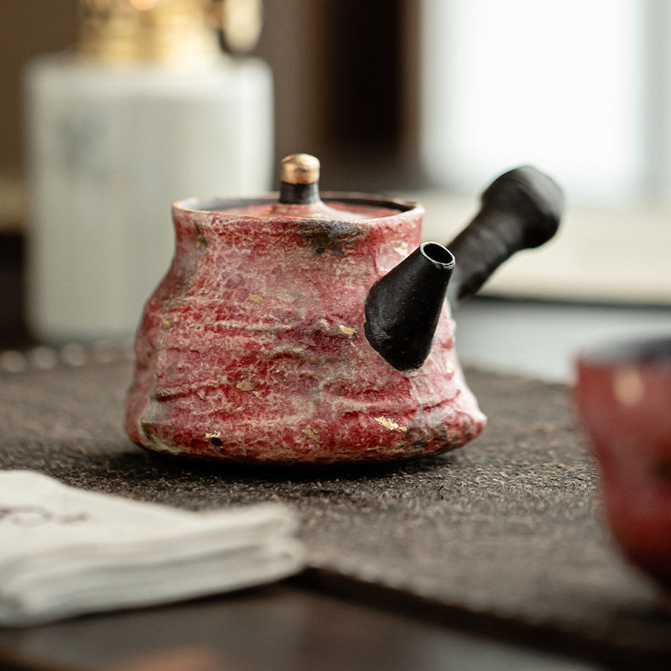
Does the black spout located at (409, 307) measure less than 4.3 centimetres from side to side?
yes
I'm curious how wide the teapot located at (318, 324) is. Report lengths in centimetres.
8.8 centimetres
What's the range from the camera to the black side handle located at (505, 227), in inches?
25.3 inches
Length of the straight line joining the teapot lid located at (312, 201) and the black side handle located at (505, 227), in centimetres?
6.7 centimetres
